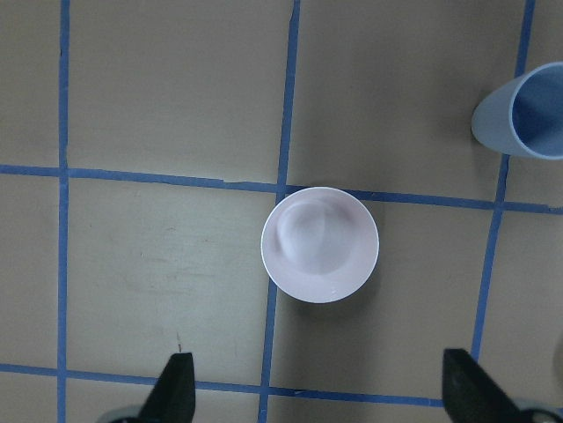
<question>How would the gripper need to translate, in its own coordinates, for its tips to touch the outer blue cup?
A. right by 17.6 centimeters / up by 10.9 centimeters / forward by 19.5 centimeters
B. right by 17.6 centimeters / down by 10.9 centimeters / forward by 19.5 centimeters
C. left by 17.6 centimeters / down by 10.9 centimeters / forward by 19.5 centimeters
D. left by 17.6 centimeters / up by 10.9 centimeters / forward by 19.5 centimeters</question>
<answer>A. right by 17.6 centimeters / up by 10.9 centimeters / forward by 19.5 centimeters</answer>
